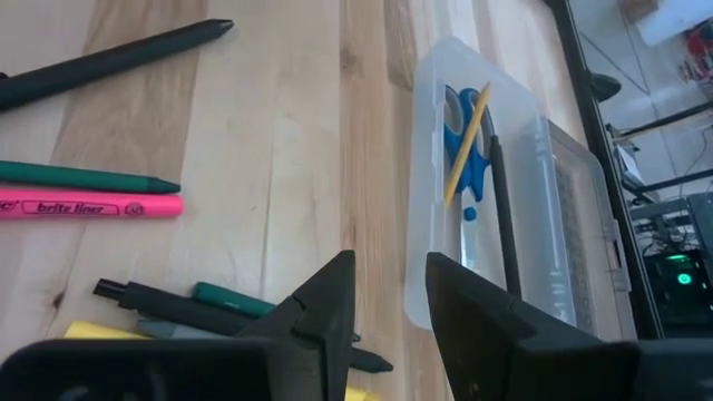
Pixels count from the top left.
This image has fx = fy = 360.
### Should the arm shift up or down, in the image from its camera, to be aimed at the pink highlighter?
up

### Starting from the current fingertip position, how should the arm move in the gripper frame to reach the black pen @ (x=38, y=84)?
left by 13.4 centimeters; up by 5.0 centimeters; forward by 5.0 centimeters

### Is my hand nearer to the green pen @ (x=20, y=173) or to the yellow pencil @ (x=474, y=126)?
the green pen

### The pink highlighter — how far ahead of the fingertips along the approach axis?
approximately 2.0 centimeters

### Relative to the gripper, is the pink highlighter on the left?
yes

